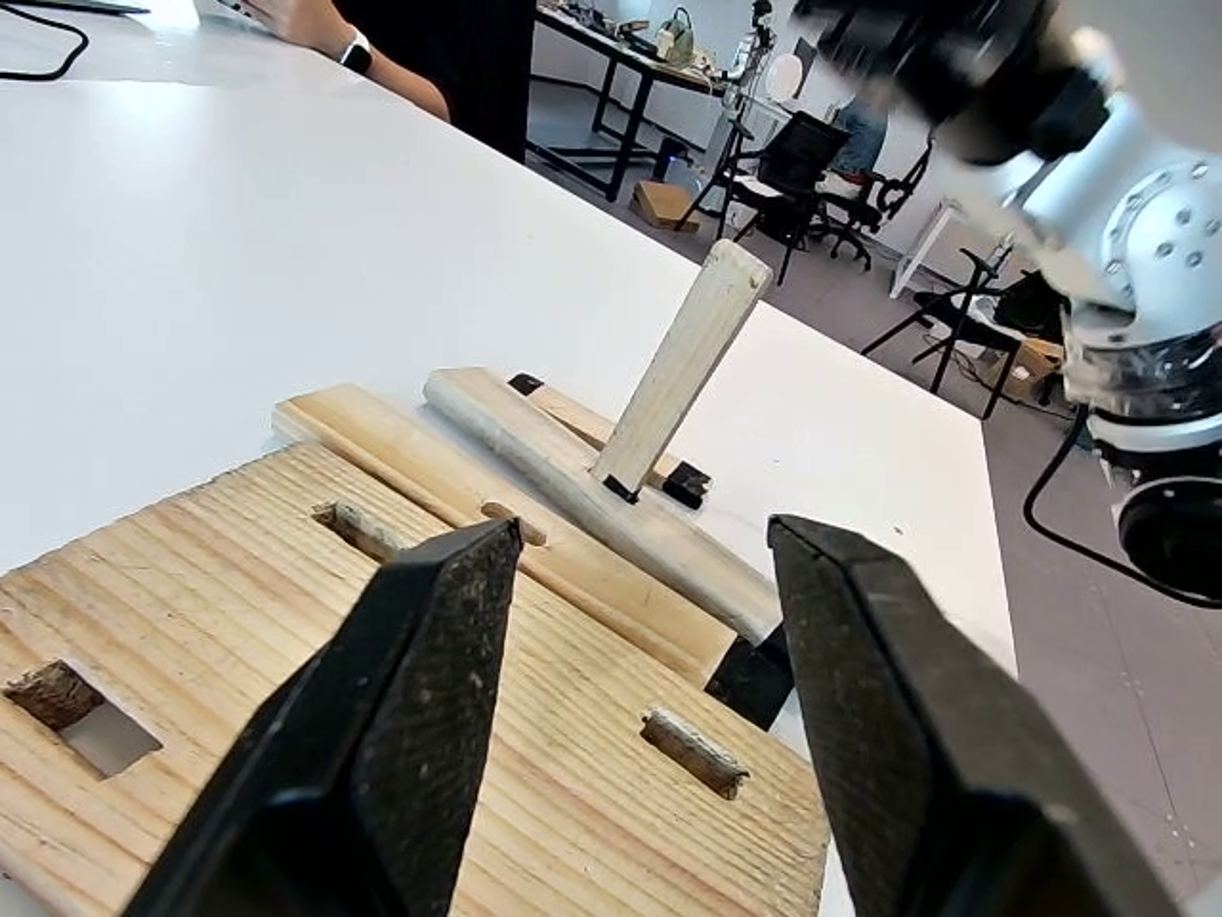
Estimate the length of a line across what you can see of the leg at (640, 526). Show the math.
Physical size ≈ 20.8 cm
Edge pixels: (434, 373), (774, 626)
Apparent size = √((774 - 434)² + (626 - 373)²) = 424 px
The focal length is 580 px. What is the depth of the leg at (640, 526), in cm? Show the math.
Distance = focal length × physical size / apparent size = 580 × 20.8 / 424 = 28.5 cm
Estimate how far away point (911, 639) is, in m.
0.062
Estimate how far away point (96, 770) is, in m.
0.128
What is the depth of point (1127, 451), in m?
0.266
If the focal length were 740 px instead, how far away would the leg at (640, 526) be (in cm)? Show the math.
Distance = focal length × physical size / apparent size = 740 × 20.8 / 424 = 36.3 cm
